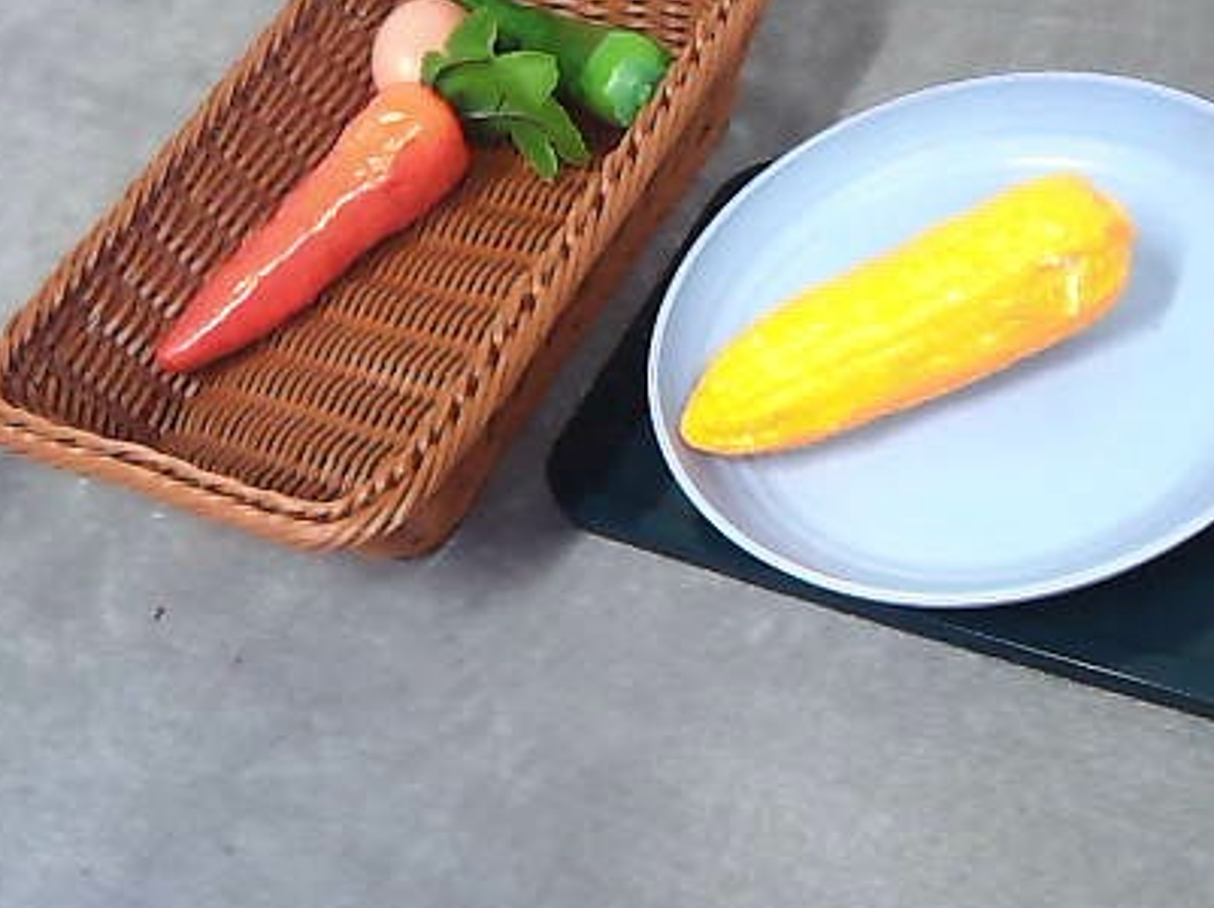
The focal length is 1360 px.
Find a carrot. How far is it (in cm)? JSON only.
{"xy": [310, 225], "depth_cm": 48.2}
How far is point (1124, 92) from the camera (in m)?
0.42
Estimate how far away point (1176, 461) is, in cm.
37.9
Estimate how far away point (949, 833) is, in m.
0.35
